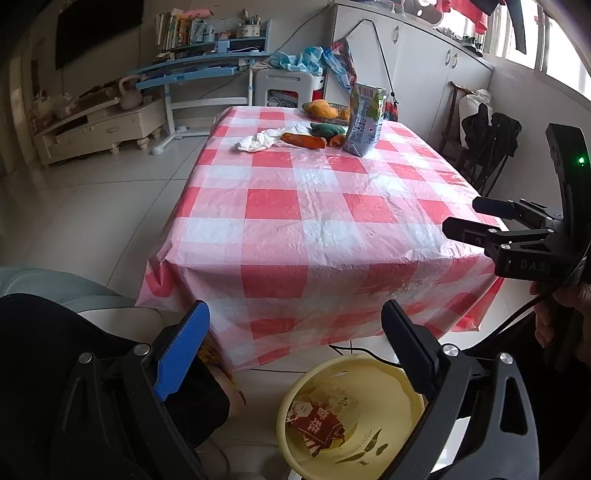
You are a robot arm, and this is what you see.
Prompt: Which is the closer of the two, the spot at (243, 234) or the spot at (210, 91)? Reply in plain English.
Response: Looks like the spot at (243, 234).

Prompt: Please tell me the depth of the spot at (235, 245) as seen from the camera. (in cm) Reply in plain English.
Response: Around 19.6 centimetres.

Prompt: How far do you reckon the spot at (210, 91) is from the spot at (165, 154), in cm? Reply in plain English.
Response: 56.1 centimetres

Prompt: What's the depth to the spot at (107, 327), in cm? Reply in plain English.
Response: I'd say 23.1 centimetres.

Prompt: Give the 3D distance separating the spot at (243, 234) and the spot at (235, 245). (in cm) Reply in plain English.
Response: Estimated: 1.5 centimetres.

